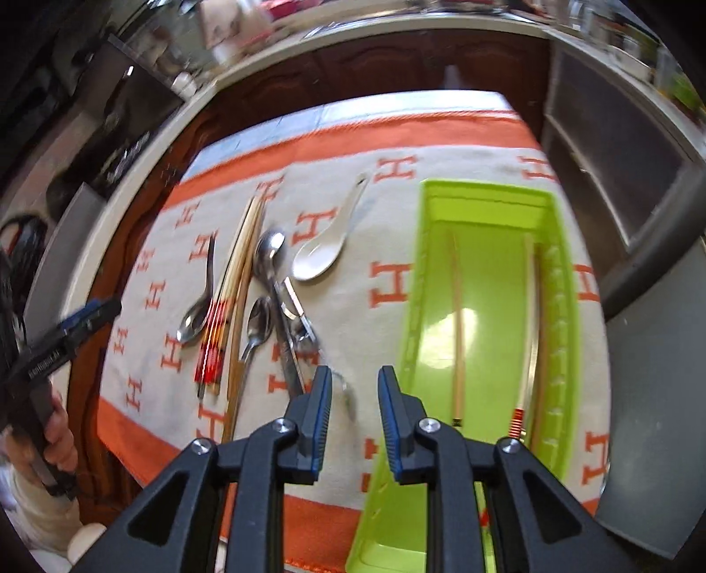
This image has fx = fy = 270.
- pixel (235, 237) range from camera: 12.0 in.
- lens-to-green tray @ (569, 282) distance: 5.5 in.
- pixel (271, 176)/pixel (498, 143) closer to camera: Pixel (498, 143).
- the green tray @ (569, 282) to pixel (227, 104) dist: 41.3 in.
